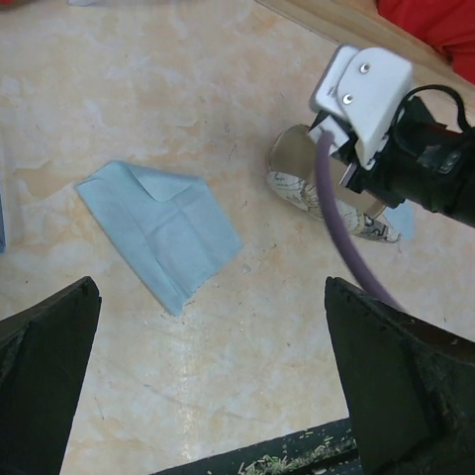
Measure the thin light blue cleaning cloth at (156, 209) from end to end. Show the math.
True size ≈ 13.2 cm
Opposite edges: (121, 161), (207, 279)
Size in the image = √((207 - 121)² + (279 - 161)²) = 146 px
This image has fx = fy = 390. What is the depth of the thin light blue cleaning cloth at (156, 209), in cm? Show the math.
Distance = focal length × true size / size in the image = 390 × 13.2 / 146 = 35.3 cm
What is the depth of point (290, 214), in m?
0.419
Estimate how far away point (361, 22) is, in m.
0.456
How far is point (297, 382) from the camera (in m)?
0.391
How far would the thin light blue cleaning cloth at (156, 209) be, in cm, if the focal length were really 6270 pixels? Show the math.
Distance = focal length × true size / size in the image = 6270 × 13.2 / 146 = 566.9 cm
